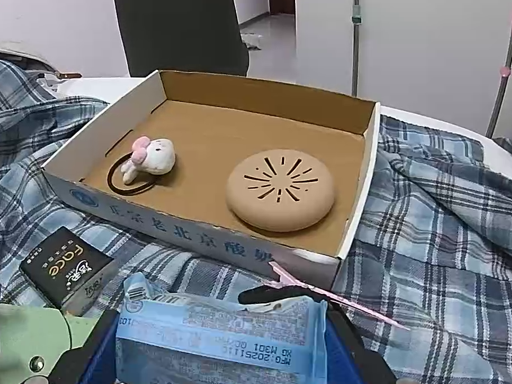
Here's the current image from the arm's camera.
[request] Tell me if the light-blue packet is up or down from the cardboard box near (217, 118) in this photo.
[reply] Down
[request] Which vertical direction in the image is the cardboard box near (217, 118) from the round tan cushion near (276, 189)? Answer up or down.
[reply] Up
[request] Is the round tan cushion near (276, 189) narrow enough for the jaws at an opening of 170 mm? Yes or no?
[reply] Yes
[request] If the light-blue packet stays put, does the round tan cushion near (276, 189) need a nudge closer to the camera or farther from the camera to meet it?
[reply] Closer
